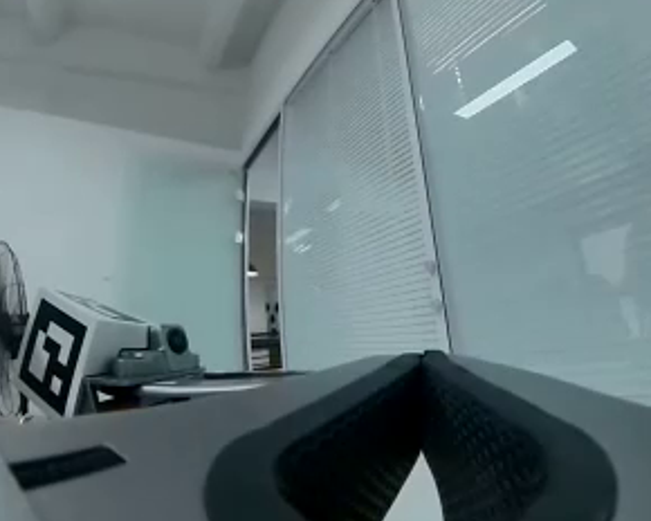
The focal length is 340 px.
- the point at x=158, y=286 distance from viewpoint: 234 cm
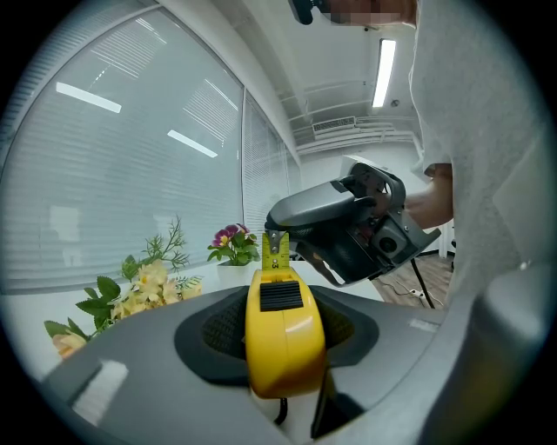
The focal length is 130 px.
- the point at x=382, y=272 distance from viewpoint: 12 cm
